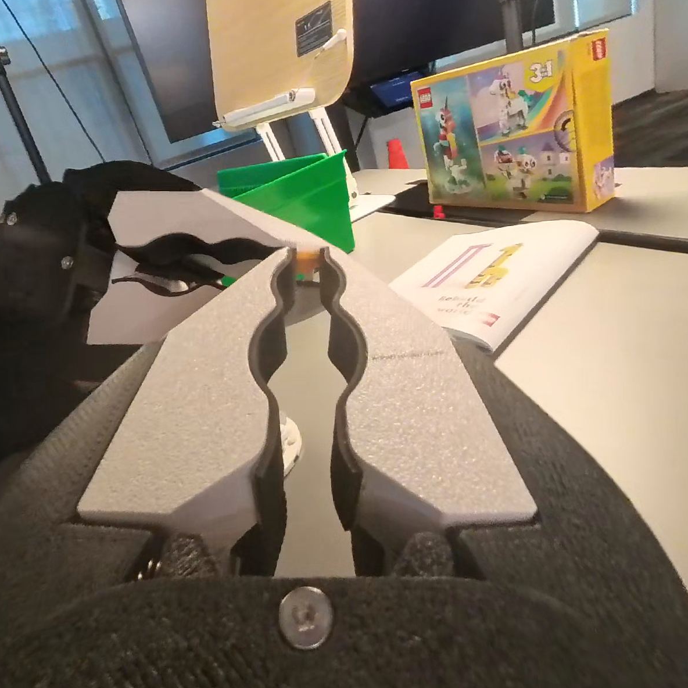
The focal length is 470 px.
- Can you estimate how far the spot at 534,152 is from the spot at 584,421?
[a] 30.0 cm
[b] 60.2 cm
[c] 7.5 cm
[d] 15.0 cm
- a
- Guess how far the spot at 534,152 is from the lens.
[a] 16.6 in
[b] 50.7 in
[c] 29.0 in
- a
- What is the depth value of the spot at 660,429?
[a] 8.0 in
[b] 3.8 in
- a
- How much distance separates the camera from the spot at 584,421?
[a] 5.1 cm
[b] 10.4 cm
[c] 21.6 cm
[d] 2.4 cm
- c
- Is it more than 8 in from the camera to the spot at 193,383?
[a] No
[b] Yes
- a
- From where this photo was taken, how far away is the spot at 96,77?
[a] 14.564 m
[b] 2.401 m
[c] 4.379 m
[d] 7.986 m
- b
